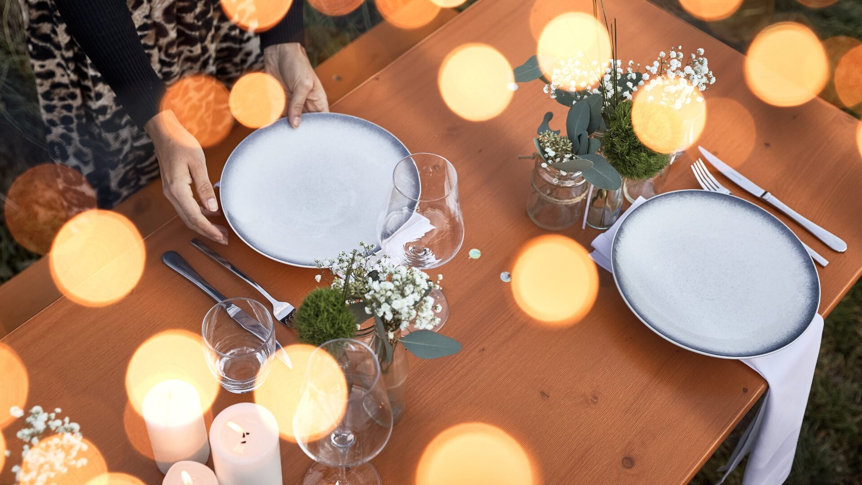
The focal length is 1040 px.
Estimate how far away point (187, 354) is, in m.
1.240
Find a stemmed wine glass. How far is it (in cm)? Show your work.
Position in the image: (422, 217)
Opposite edges: (420, 153), (434, 330)
Size in the image = √((434 - 420)² + (330 - 153)²) = 178 px
Real size ≈ 20.6 cm
Depth = focal length × real size / size in the image = 1040 × 20.6 / 178 = 120.4 cm
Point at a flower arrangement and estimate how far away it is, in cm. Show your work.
Position in the image: (388, 302)
Opposite edges: (324, 261), (455, 352)
Size in the image = √((455 - 324)² + (352 - 261)²) = 160 px
Real size ≈ 16.3 cm
Depth = focal length × real size / size in the image = 1040 × 16.3 / 160 = 106.0 cm
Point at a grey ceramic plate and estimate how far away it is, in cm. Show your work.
Position in the image: (714, 275)
Opposite edges: (616, 235), (815, 312)
Size in the image = √((815 - 616)² + (312 - 235)²) = 213 px
Real size ≈ 26.8 cm
Depth = focal length × real size / size in the image = 1040 × 26.8 / 213 = 130.9 cm
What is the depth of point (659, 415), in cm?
121.7
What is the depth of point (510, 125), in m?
1.488
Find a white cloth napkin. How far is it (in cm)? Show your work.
Position in the image: (776, 401)
Opposite edges: (631, 207), (794, 453)
Size in the image = √((794 - 631)² + (453 - 207)²) = 295 px
Real size ≈ 36.5 cm
Depth = focal length × real size / size in the image = 1040 × 36.5 / 295 = 128.7 cm
